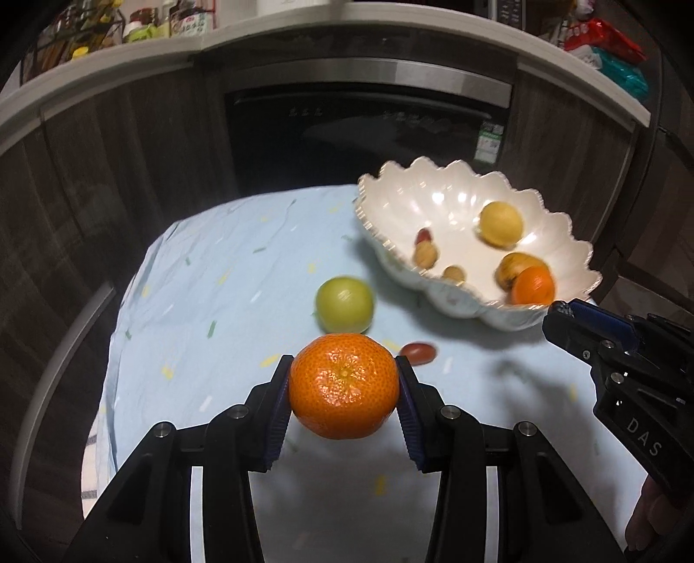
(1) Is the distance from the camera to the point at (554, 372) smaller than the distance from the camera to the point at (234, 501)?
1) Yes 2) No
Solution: 2
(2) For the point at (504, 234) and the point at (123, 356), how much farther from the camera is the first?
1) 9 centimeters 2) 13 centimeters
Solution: 1
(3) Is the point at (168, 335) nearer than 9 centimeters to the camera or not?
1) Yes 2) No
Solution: 2
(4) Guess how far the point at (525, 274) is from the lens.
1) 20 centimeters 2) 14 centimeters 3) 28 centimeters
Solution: 1
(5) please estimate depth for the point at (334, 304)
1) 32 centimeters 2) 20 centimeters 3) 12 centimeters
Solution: 2
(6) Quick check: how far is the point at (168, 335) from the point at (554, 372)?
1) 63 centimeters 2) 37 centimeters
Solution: 2
